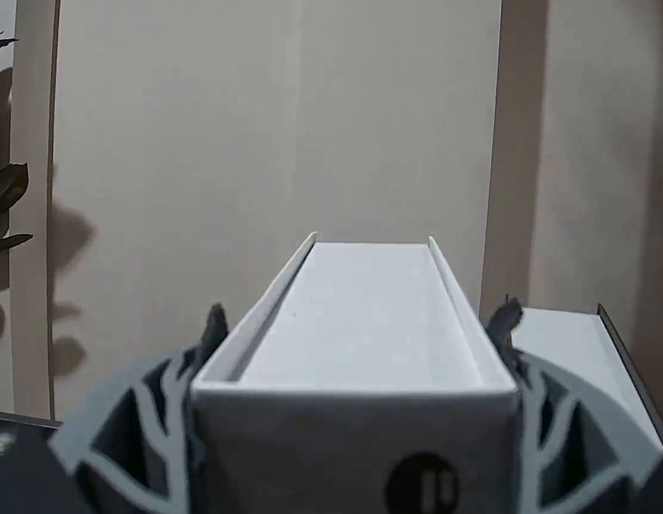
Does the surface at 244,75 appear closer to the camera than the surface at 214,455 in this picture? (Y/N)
N
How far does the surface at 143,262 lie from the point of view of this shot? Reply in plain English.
The surface at 143,262 sits about 1.77 m away.
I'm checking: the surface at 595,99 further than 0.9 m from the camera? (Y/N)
Y
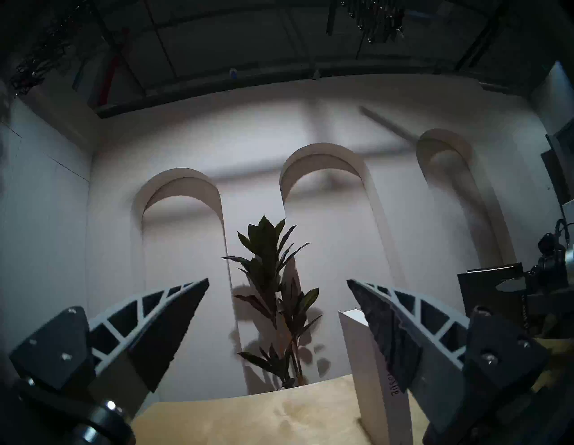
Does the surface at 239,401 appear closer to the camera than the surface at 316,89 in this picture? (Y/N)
Y
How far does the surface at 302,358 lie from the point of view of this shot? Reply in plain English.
The surface at 302,358 sits about 1.44 m away.
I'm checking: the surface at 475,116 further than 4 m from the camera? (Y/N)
N
